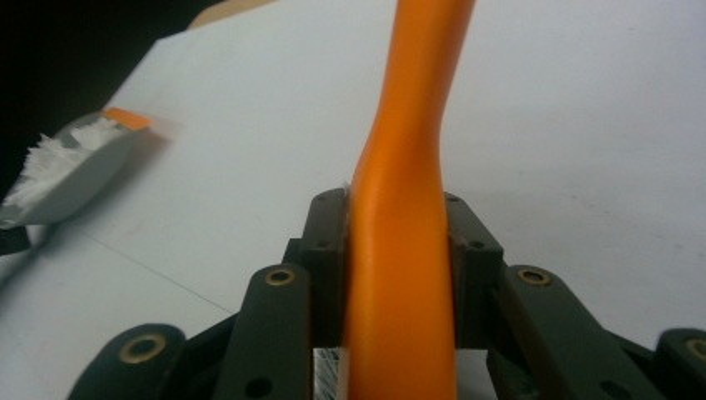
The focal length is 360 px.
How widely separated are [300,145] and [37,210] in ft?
0.847

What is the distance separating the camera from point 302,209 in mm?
199

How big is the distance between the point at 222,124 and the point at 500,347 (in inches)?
11.14

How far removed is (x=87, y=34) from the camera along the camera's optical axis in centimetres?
52.7

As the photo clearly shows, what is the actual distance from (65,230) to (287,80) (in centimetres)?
26.6

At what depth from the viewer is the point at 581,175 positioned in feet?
0.437

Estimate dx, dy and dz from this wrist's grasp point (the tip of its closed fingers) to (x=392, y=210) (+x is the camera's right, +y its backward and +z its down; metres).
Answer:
(0.000, 0.028, -0.004)

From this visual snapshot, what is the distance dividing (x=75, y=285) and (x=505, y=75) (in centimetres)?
33.7

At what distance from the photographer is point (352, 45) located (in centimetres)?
26.4

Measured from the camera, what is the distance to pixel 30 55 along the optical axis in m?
0.481

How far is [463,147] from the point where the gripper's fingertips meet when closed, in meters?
0.076

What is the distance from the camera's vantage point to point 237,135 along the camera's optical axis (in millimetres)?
277

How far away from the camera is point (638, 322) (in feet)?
0.341

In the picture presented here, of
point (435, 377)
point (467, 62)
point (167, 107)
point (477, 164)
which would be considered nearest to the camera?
point (435, 377)

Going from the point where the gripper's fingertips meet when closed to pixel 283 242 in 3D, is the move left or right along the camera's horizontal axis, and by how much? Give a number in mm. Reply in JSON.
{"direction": "left", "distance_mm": 45}

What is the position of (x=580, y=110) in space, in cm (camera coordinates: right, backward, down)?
(9.3, -14.7, -3.6)

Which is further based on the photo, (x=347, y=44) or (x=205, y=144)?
(x=205, y=144)

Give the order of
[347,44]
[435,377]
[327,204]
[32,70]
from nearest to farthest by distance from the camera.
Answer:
1. [435,377]
2. [327,204]
3. [347,44]
4. [32,70]

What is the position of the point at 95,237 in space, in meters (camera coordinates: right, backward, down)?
(-0.221, -0.309, 0.033)

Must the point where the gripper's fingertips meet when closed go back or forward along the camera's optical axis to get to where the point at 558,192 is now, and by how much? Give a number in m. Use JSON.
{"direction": "forward", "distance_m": 0.022}

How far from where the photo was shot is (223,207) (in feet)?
0.775

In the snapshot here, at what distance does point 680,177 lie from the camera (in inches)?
4.62

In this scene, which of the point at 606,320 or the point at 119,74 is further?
the point at 119,74

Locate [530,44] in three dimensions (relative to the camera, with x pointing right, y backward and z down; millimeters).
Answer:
(88, -179, -77)

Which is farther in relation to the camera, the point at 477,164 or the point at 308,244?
the point at 477,164

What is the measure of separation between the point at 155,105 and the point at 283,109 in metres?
0.225

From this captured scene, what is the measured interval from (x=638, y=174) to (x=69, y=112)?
634mm
